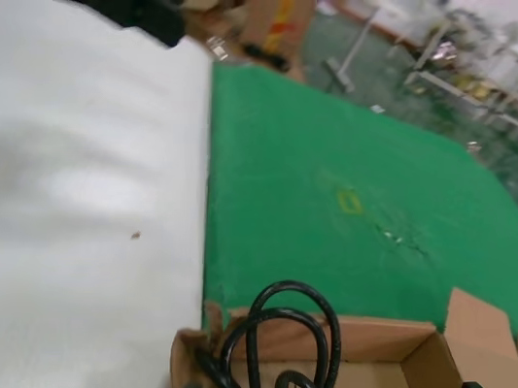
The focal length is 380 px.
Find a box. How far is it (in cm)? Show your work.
Position in the image: (276, 26)
Edge pixels: (248, 19), (305, 31)
Apparent size = sqrt((305 - 248)**2 + (31 - 19)**2) = 58 px
Physical size ~ 26.0 cm
Distance from the camera = focal length * physical size / apparent size = 380 * 26.0 / 58 = 170.3 cm
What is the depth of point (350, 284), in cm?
37.9
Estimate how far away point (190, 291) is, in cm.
29.9
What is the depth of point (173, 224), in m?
0.336
